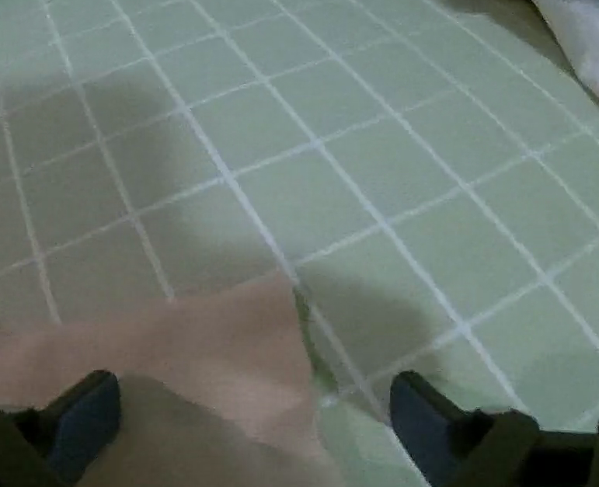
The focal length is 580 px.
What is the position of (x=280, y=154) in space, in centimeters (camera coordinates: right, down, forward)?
(-0.7, -3.4, 21.6)

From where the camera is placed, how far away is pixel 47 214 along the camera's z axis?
7.86 inches

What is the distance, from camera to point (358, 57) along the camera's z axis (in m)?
0.254

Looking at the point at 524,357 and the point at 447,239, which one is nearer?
the point at 524,357

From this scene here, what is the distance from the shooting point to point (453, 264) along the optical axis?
187 millimetres

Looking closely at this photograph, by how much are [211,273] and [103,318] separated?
38 mm

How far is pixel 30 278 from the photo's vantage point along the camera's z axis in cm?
18.3

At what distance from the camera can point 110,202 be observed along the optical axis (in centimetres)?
20.3

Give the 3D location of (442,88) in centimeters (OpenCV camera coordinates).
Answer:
(6.3, -6.7, 24.1)

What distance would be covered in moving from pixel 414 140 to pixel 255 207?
0.070 m

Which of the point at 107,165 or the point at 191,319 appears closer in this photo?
the point at 191,319

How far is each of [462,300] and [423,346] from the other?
2.1 cm

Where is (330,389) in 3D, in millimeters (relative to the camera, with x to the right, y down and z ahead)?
(9, 41, 161)

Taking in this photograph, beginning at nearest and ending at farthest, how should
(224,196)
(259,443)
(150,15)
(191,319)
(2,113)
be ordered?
1. (259,443)
2. (191,319)
3. (224,196)
4. (2,113)
5. (150,15)

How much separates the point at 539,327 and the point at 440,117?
3.88 inches

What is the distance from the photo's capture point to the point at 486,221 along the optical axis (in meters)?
0.197

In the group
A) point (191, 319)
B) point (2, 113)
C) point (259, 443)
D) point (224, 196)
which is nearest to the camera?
point (259, 443)

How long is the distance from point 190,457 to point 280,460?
25 millimetres

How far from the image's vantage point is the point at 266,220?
198 millimetres

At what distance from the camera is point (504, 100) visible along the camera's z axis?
0.238 m

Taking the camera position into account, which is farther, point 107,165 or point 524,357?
point 107,165

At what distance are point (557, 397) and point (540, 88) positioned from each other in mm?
149

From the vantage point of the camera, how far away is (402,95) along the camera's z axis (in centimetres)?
23.8
